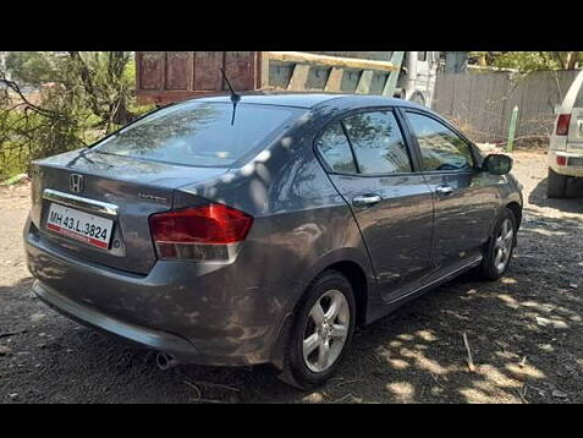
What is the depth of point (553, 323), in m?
4.203
